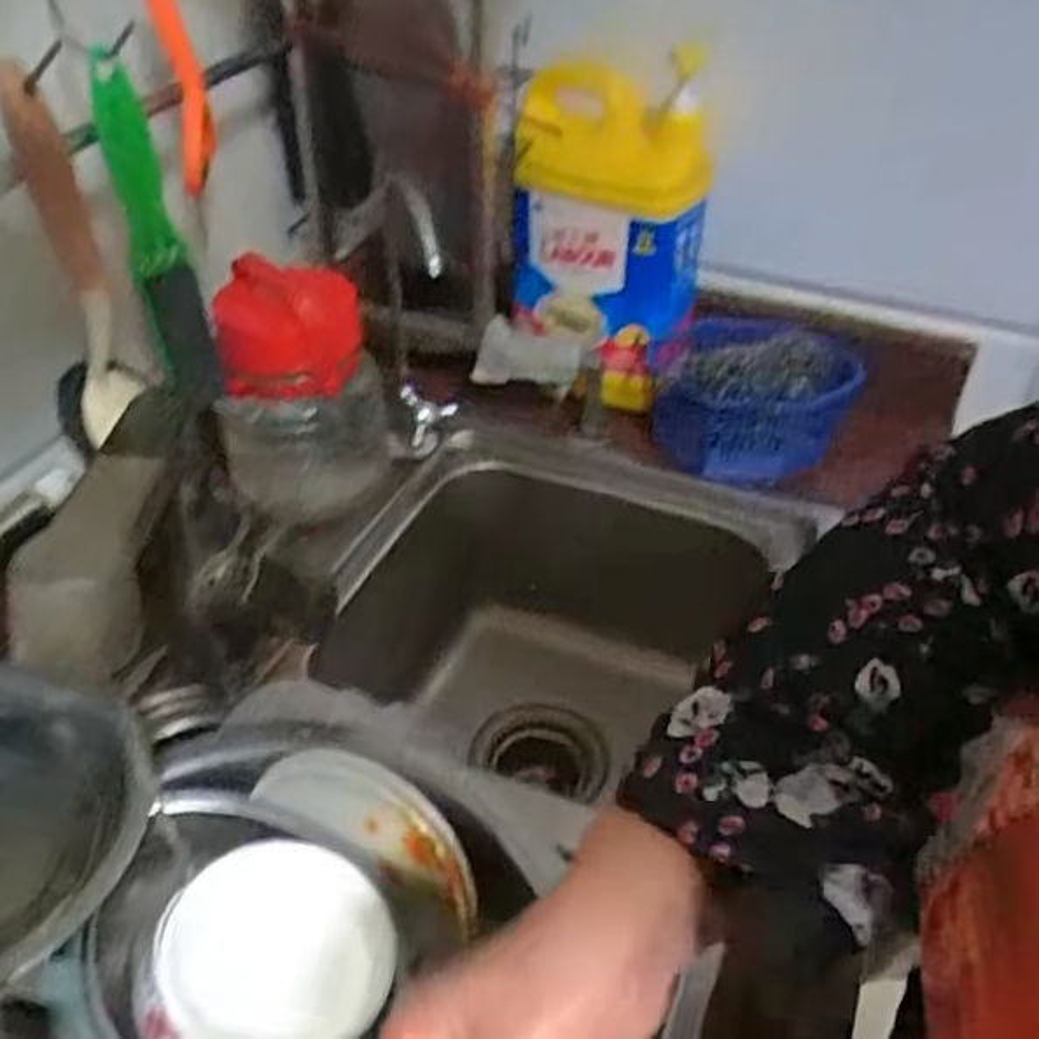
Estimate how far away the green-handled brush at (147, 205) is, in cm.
58.9
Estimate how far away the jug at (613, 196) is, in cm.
78.7
